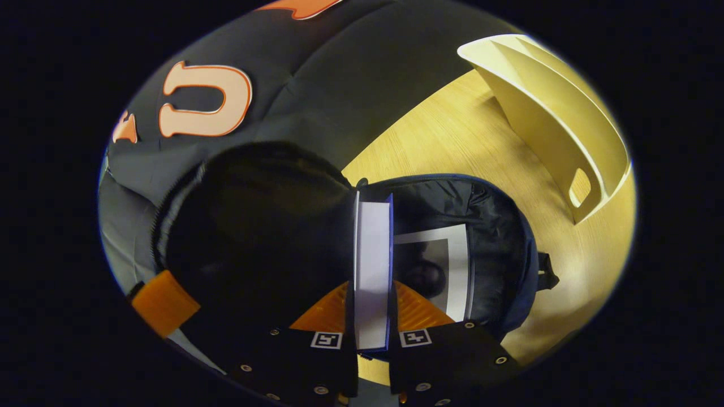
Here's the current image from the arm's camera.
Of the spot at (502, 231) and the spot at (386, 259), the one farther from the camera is the spot at (502, 231).
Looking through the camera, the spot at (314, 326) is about 3in away.
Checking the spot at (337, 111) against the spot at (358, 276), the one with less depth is the spot at (358, 276).
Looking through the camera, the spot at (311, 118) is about 15in away.
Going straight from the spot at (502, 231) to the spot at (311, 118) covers 19in.
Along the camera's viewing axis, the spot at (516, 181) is 8in out.
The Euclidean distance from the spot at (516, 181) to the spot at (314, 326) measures 12in.
